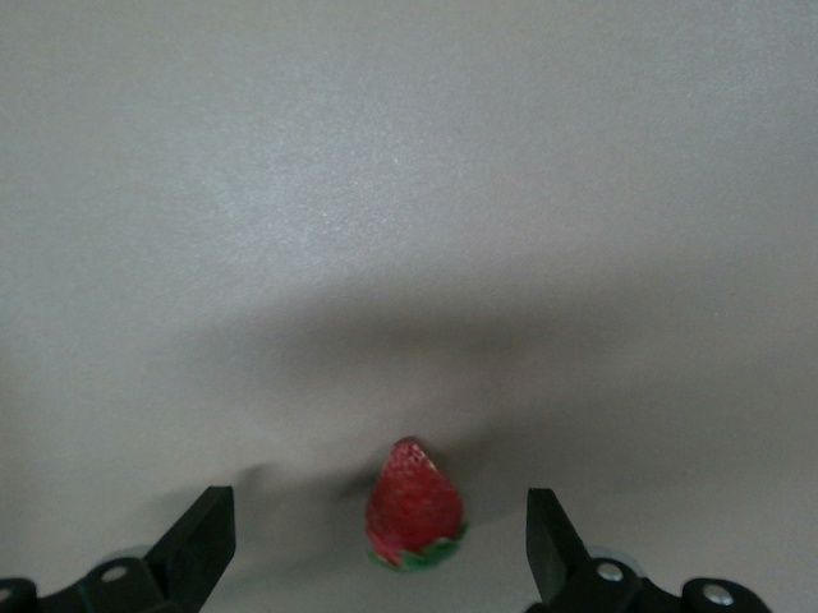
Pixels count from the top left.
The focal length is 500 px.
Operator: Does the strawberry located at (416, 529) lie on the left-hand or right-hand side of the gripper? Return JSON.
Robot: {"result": "right"}
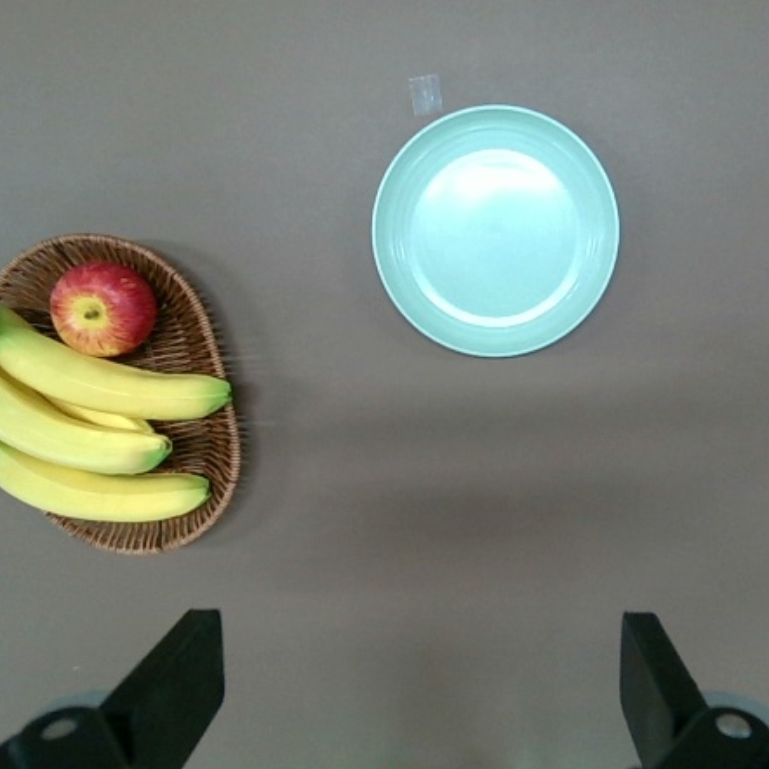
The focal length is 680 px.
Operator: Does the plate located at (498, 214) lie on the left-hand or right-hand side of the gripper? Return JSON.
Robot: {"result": "right"}
